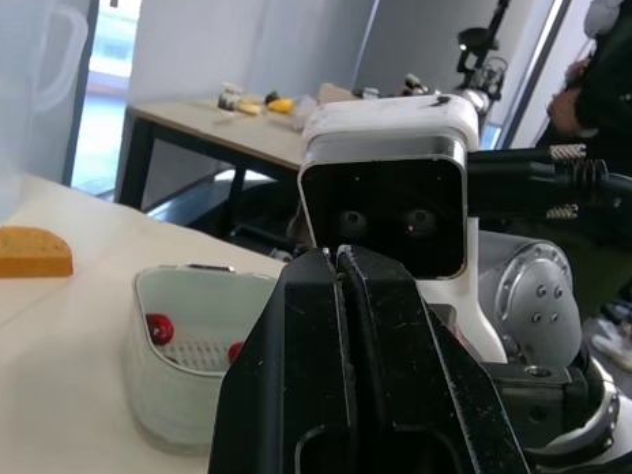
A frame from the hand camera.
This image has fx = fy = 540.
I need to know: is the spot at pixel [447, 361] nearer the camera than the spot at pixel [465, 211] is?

Yes.

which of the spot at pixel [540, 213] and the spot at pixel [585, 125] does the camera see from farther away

The spot at pixel [585, 125].

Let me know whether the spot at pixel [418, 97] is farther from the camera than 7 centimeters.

Yes.

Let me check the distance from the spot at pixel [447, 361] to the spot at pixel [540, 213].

Roughly 8.5 centimeters.

